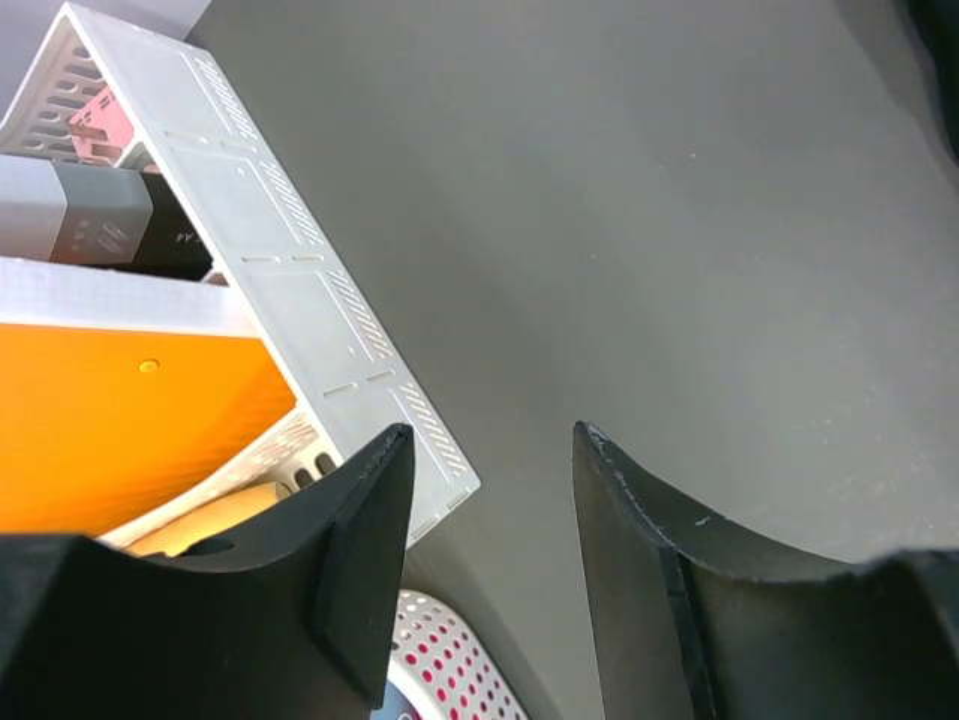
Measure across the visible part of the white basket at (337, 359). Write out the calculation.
True size ≈ 30.7 cm
Edges: (44, 44), (453, 438)
Apparent size = √((453 − 44)² + (438 − 44)²) = 568 px
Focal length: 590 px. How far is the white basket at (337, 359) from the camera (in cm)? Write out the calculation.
Distance = focal length × true size / apparent size = 590 × 30.7 / 568 = 31.9 cm
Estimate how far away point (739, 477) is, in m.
0.286
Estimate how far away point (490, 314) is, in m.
0.325
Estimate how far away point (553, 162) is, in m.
0.297
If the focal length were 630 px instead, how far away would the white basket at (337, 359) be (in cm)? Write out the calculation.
Distance = focal length × true size / apparent size = 630 × 30.7 / 568 = 34.1 cm
